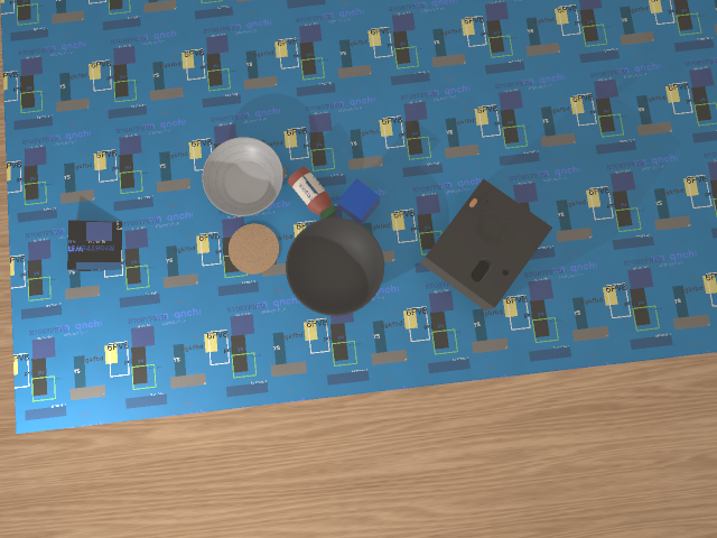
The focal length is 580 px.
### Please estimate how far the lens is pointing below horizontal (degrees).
82

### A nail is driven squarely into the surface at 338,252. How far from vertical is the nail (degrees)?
4

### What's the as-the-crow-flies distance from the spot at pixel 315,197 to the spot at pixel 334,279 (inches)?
6

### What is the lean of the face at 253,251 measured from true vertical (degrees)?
90

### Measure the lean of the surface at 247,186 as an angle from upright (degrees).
90

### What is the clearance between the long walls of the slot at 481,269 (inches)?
1

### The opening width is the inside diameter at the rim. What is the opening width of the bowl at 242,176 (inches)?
6

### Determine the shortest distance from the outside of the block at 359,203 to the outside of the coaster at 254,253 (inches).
5

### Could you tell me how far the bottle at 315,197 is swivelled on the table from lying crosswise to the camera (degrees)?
51

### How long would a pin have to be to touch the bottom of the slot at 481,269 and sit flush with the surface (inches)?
1

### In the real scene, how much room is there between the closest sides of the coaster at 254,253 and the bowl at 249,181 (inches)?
1

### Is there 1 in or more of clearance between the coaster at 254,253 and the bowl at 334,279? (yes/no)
Yes

